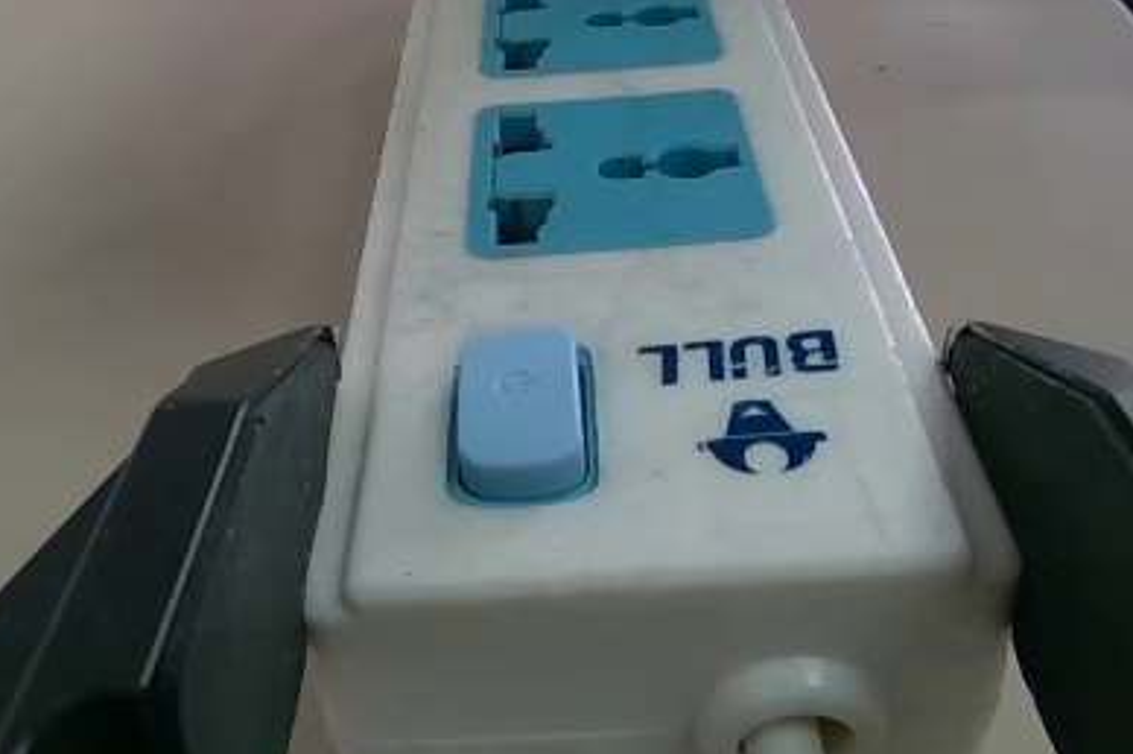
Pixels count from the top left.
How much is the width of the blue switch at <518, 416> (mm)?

12 mm

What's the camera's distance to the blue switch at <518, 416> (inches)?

3.9 in

